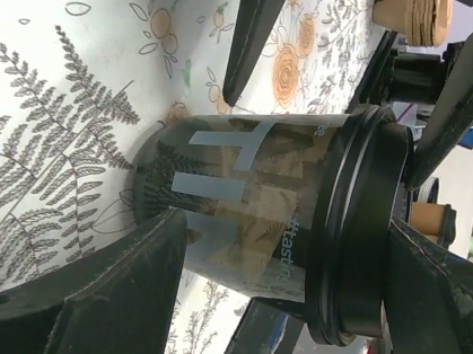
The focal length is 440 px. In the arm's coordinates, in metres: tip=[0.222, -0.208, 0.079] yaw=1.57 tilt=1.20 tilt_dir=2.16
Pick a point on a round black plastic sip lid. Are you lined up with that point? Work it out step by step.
Round black plastic sip lid: at (370, 151)
Where the gripper would land if it went straight down: (183, 200)
Error right in the picture ≈ 0.011 m
Error up in the picture ≈ 0.025 m
Picture right, in the arm's axes = (cos(yaw), sin(yaw)) = (cos(1.57), sin(1.57)) = (0.001, 1.000)
Picture up, in the arm's axes = (-sin(yaw), cos(yaw)) = (-1.000, 0.001)
Move = error right × picture right + error up × picture up = 0.011 × (0.001, 1.000) + 0.025 × (-1.000, 0.001) = (-0.025, 0.011) m
Target = tip + move = (0.222, -0.208) + (-0.025, 0.011) = (0.197, -0.197) m
Length of the move = √((-0.025)² + 0.011²) = 0.027 m
Lined up (within 0.02 m)? 0.027 ≥ 0.02, so no
